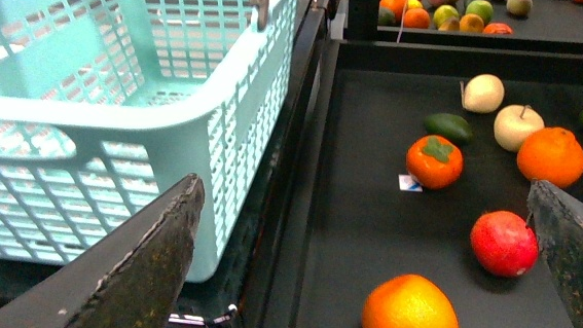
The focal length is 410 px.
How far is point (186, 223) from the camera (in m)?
0.093
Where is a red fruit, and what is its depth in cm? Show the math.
Pixel: (504, 243)
Endpoints: (504, 211), (504, 277)
Apparent size = 277 - 211 = 66 px
True size ≈ 7.9 cm
Distance = focal length × true size / apparent size = 410 × 7.9 / 66 = 49.1 cm
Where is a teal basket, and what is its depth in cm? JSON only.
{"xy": [134, 59], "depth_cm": 55.1}
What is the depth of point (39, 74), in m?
0.409
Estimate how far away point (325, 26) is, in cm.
89.8
